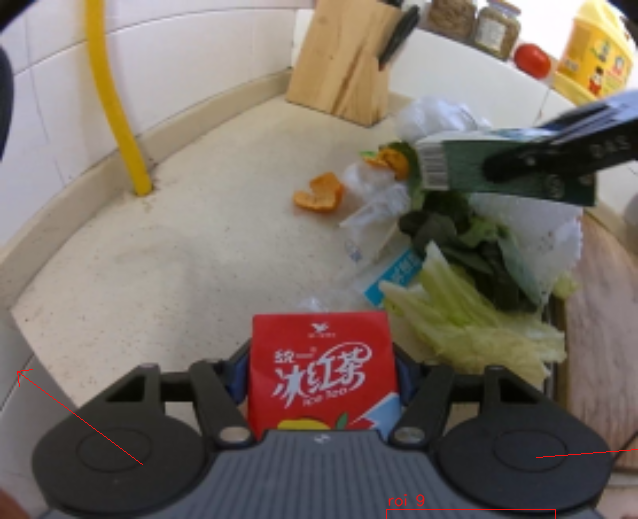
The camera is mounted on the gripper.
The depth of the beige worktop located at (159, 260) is 21 centimeters.
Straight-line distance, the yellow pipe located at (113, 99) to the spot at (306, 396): 29 centimeters.
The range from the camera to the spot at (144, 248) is 22 centimeters.
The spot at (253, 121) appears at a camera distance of 38 centimeters.
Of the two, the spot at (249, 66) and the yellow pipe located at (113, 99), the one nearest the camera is the yellow pipe located at (113, 99).
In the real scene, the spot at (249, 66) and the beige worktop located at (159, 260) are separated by 35 centimeters, point to point.
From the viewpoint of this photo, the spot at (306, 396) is 11 centimeters away.
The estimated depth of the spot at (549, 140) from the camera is 10 centimeters.
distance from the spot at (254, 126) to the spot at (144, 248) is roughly 24 centimeters
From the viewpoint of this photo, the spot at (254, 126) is 37 centimeters away.
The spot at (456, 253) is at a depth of 18 centimeters.
